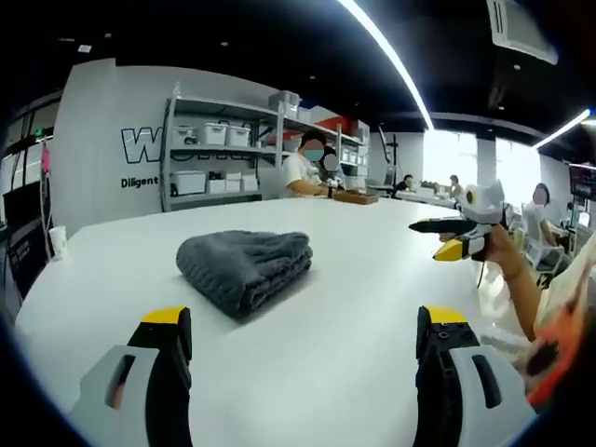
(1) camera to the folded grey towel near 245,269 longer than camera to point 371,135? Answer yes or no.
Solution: no
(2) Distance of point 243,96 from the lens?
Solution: 2.6 m
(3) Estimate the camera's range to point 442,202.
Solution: 2.4 m
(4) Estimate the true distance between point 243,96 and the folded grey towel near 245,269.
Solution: 3.3 m
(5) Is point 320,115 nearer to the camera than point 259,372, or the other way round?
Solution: point 259,372
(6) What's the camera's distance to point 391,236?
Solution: 0.6 m
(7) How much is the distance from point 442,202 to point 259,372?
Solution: 3.2 m
